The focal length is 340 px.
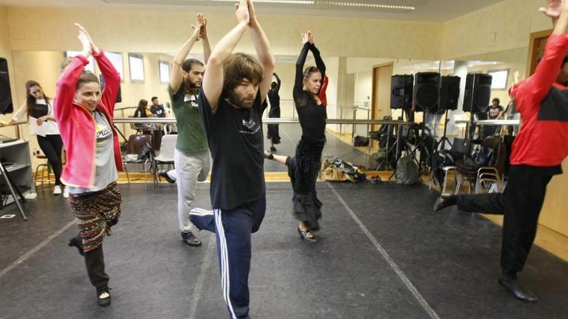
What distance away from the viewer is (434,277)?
2.60 metres

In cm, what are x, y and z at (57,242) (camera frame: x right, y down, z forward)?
(-209, 77, 317)

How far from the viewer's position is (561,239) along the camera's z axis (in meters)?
3.34

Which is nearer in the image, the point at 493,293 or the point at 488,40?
the point at 493,293

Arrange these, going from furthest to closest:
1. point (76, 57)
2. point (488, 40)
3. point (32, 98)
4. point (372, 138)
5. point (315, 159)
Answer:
point (372, 138) → point (488, 40) → point (32, 98) → point (315, 159) → point (76, 57)

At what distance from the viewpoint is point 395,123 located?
211 inches

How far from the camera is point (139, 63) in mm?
6338

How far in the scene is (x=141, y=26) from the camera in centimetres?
556

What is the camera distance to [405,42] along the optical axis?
20.0 feet

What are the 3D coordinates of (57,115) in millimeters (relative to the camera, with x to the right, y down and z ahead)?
(-1270, -247, 1923)

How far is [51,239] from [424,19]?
614 cm

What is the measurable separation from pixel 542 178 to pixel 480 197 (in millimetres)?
477

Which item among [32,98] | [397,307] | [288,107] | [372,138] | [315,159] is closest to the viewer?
[397,307]

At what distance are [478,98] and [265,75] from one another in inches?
167

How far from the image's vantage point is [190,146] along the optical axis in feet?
9.21

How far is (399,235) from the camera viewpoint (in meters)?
3.38

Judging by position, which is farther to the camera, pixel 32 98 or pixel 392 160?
pixel 392 160

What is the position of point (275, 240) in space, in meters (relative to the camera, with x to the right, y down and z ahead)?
(-0.08, 0.76, 3.24)

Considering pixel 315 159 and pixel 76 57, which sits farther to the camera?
pixel 315 159

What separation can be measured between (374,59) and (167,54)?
4.17 metres

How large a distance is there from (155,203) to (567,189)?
4487 mm

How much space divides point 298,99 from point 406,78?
351 cm

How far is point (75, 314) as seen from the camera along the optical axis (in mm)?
2141
